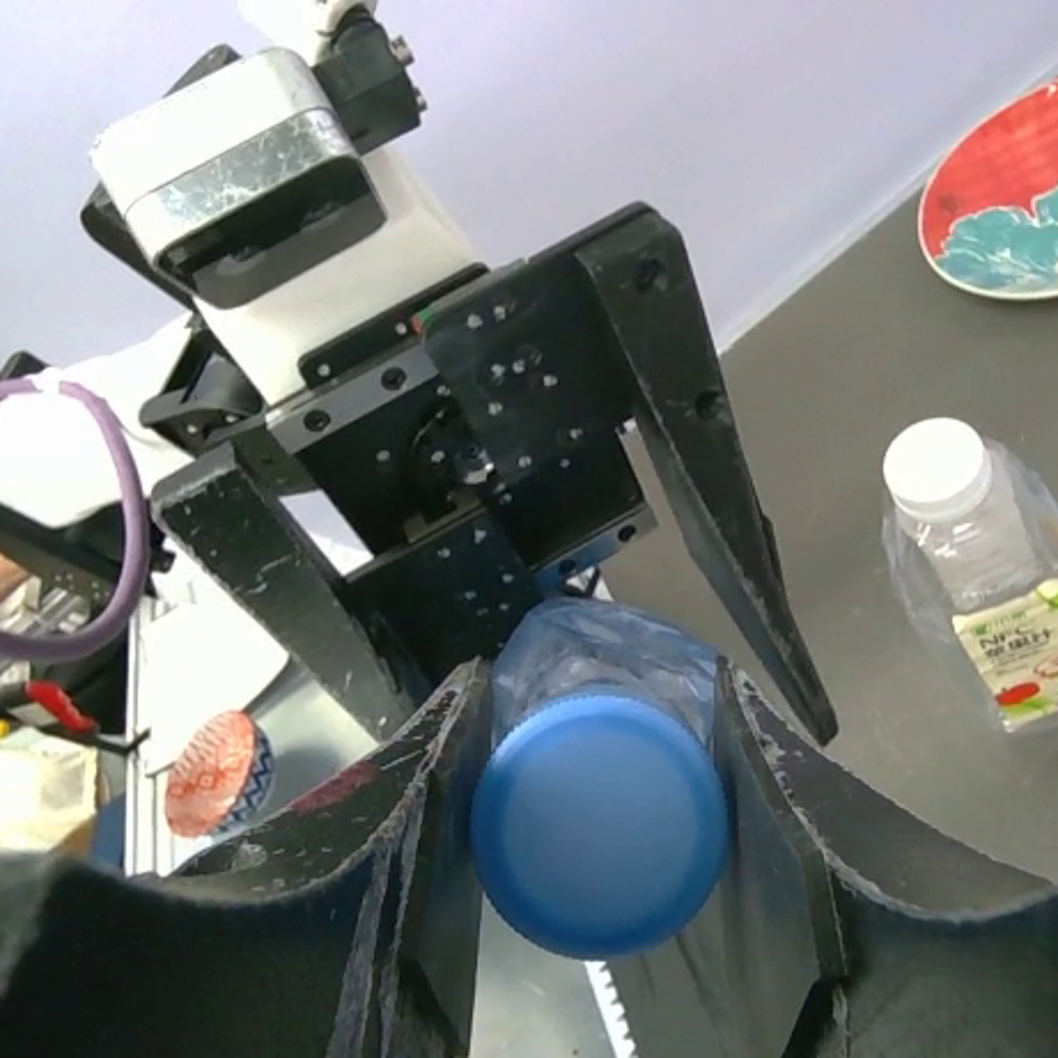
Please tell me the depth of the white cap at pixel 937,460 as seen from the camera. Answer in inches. 14 inches.
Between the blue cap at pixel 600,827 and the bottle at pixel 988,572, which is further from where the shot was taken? The bottle.
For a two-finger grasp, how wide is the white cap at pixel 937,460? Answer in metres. 0.04 metres.
